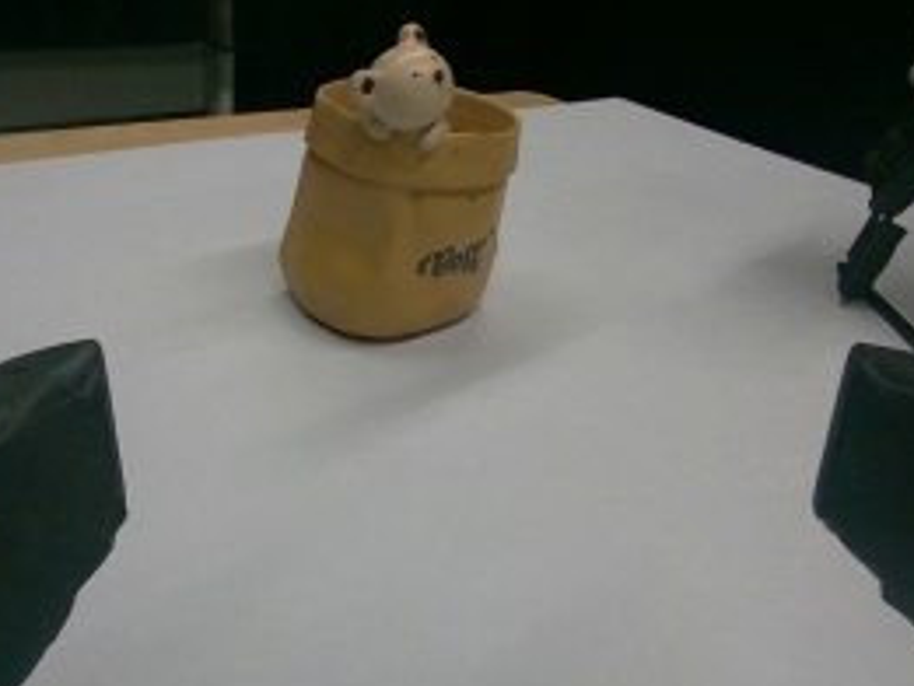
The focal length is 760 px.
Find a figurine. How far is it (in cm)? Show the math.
Pixel: (404, 89)
Opposite edges: (370, 135), (444, 61)
Apparent size = √((444 - 370)² + (135 - 61)²) = 105 px
Actual size ≈ 3.2 cm
Distance from the camera = focal length · actual size / apparent size = 760 · 3.2 / 105 = 23.2 cm
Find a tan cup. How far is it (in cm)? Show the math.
Pixel: (393, 222)
Opposite edges: (300, 189), (495, 232)
Apparent size = √((495 - 300)² + (232 - 189)²) = 200 px
Actual size ≈ 7.3 cm
Distance from the camera = focal length · actual size / apparent size = 760 · 7.3 / 200 = 27.7 cm
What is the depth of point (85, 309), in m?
0.279
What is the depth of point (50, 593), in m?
0.077
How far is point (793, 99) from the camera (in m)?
0.955
